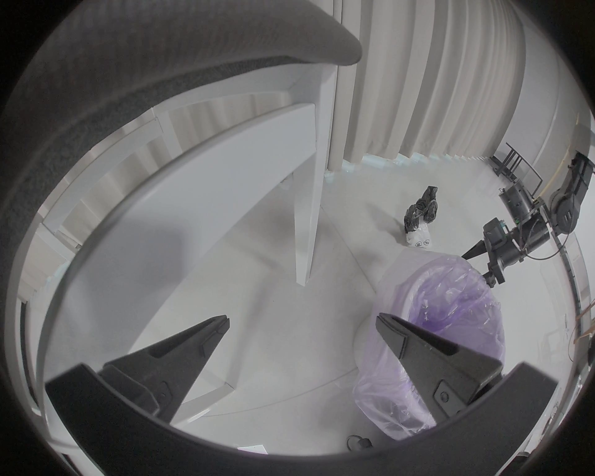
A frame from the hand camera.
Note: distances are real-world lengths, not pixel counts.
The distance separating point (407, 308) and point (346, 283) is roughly 10.4 inches.
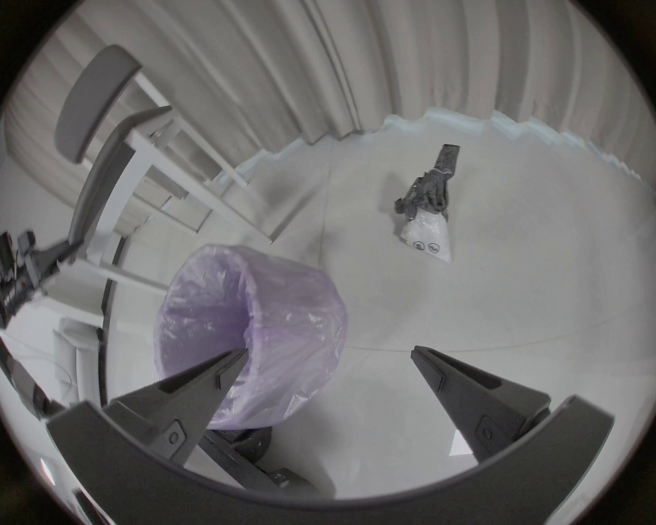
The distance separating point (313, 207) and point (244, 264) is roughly 14.2 inches.
